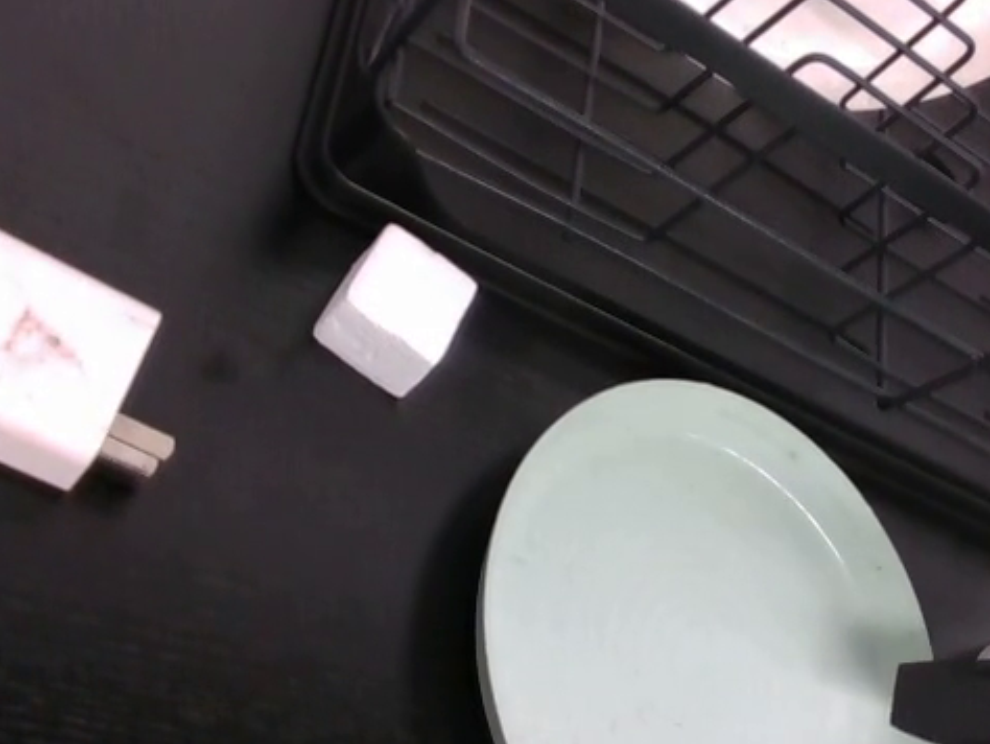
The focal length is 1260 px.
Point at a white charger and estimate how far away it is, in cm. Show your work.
Location: (46, 345)
Opposite edges: (60, 262), (60, 487)
Span in pixels = 487 - 262 = 225 px
Actual span ≈ 5.7 cm
Depth = focal length · actual span / span in pixels = 1260 · 5.7 / 225 = 31.9 cm
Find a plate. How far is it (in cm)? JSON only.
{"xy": [702, 619], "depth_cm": 43.6}
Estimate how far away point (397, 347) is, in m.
0.387
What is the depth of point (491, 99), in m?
0.455
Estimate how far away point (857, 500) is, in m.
0.484
